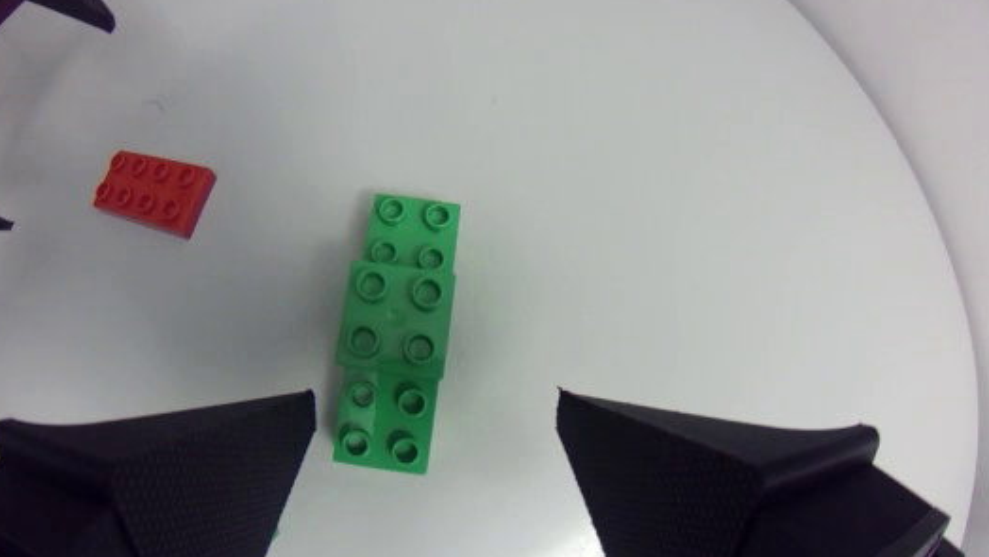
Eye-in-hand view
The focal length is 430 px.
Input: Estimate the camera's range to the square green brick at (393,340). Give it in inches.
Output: 4.8 inches
